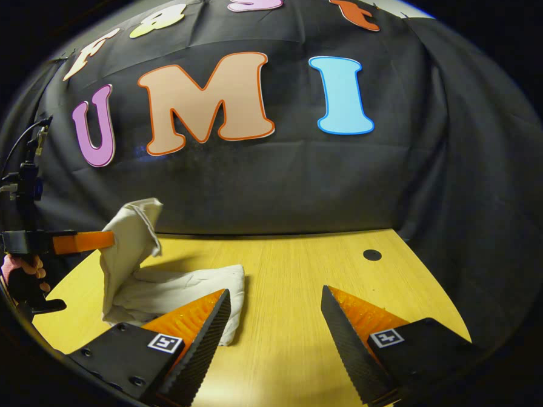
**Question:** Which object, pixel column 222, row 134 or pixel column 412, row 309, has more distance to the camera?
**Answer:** Pixel column 222, row 134.

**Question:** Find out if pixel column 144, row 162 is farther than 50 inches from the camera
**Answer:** No.

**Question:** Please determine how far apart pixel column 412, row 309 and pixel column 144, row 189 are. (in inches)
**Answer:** About 32.0 inches.

